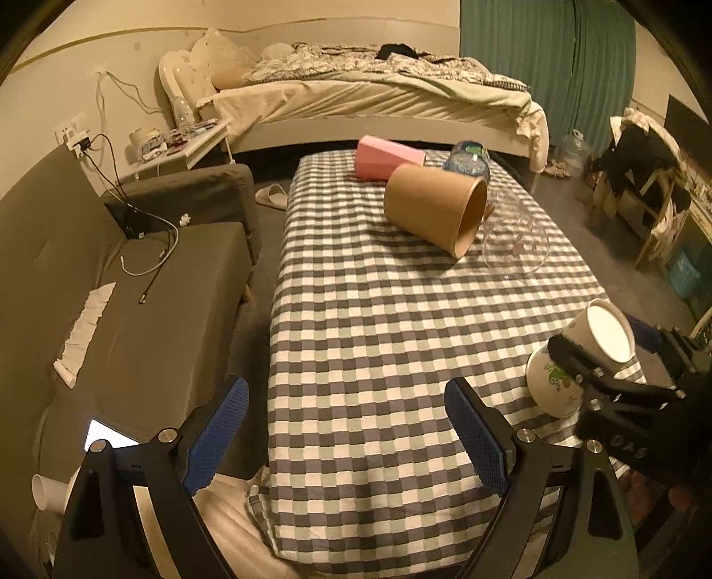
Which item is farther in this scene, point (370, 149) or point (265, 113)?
point (265, 113)

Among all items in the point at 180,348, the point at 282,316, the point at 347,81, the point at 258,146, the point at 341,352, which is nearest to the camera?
the point at 341,352

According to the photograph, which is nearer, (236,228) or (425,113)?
(236,228)

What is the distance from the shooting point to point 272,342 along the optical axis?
0.225 m

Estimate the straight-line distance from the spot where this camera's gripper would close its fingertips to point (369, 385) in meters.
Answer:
0.072

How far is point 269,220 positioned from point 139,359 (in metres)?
0.911

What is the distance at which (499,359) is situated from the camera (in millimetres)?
203

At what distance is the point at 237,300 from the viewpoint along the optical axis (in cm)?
70.7

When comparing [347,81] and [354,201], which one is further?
[347,81]

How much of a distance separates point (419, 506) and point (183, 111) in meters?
1.294

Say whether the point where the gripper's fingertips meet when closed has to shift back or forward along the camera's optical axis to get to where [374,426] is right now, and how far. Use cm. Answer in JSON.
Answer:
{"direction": "forward", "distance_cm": 4.6}

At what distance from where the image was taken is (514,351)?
0.206 m

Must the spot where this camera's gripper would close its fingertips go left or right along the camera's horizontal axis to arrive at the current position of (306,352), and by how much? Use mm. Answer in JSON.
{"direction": "left", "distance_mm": 31}

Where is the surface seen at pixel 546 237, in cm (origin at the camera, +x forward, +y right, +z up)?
(30.3, 28.3, 9.6)

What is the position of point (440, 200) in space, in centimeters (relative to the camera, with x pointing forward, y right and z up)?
(22.9, 8.7, 9.6)

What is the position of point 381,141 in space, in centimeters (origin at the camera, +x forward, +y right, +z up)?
(35.0, 5.2, 24.0)

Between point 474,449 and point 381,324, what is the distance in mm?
155

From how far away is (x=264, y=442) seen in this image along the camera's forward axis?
24.98 inches

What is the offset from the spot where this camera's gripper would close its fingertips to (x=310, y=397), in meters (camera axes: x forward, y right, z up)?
(0.060, -0.026, -0.033)

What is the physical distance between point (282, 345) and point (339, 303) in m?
0.063

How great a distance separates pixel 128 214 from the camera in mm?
652

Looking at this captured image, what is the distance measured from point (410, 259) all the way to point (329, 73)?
1.342 metres

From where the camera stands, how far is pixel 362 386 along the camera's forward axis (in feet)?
0.643

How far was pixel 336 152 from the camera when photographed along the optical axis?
465 mm

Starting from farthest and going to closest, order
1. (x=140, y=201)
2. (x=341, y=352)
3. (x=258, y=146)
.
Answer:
(x=258, y=146)
(x=140, y=201)
(x=341, y=352)

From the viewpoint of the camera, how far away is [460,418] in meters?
0.093

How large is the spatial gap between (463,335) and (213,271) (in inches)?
22.42
